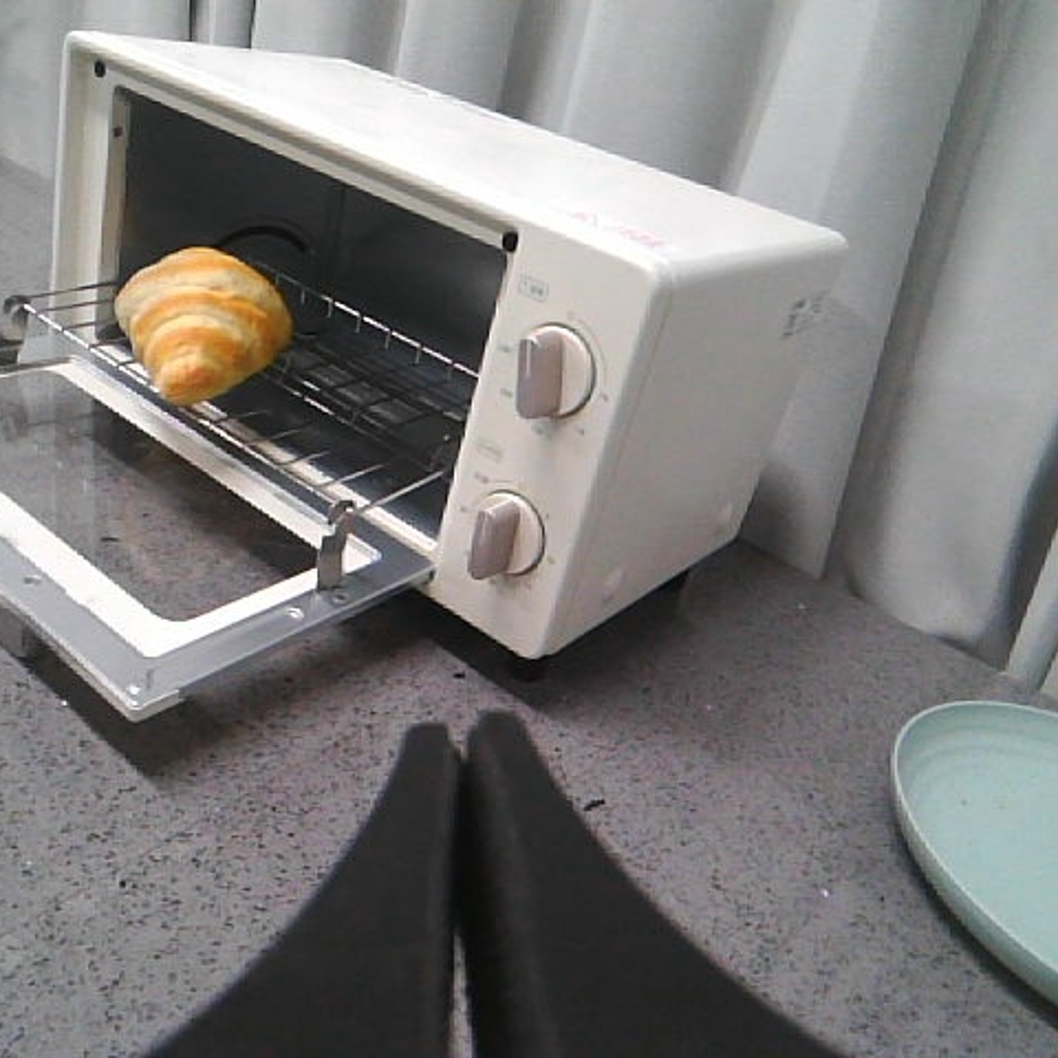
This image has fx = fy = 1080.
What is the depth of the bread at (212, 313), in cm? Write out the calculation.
Real size: about 7.5 cm
Endpoints: (138, 354), (270, 283)
Size in pixels = sqrt((270 - 138)^2 + (354 - 283)^2) = 150 px
Distance from the camera = focal length * real size / size in pixels = 1080 * 7.5 / 150 = 54.0 cm
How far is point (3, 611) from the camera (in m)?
0.428
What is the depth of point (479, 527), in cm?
45.4
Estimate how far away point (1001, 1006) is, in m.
0.393
